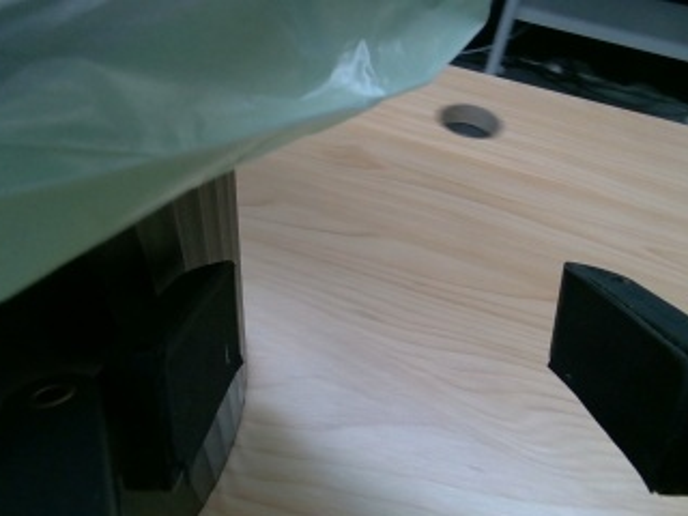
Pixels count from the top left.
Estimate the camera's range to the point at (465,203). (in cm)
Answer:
29.1 centimetres.
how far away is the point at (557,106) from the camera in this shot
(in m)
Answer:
0.379 metres.
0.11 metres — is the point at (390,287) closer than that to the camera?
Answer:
No.
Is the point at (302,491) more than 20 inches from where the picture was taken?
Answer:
No.
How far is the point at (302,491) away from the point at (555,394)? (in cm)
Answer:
11.8 centimetres.
